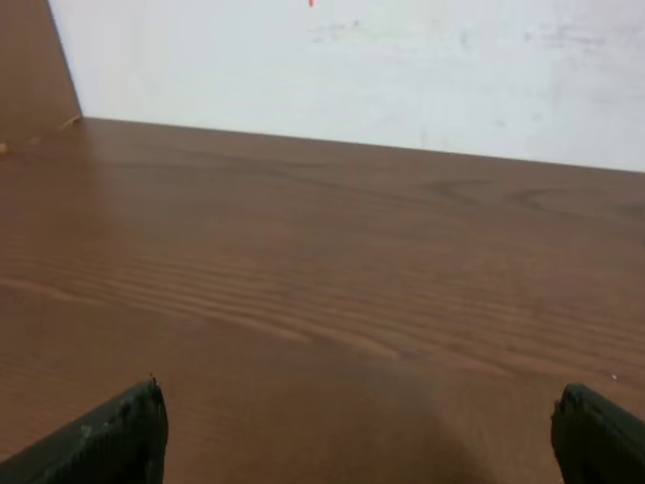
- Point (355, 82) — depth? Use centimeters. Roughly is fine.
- About 58 centimeters.
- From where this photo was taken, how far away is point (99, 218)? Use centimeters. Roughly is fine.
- About 47 centimeters.
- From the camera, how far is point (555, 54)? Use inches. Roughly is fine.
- About 20 inches.
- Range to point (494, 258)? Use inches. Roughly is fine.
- About 16 inches.
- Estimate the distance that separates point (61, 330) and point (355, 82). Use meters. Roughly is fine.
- About 0.41 meters.
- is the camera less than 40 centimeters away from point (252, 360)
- Yes.
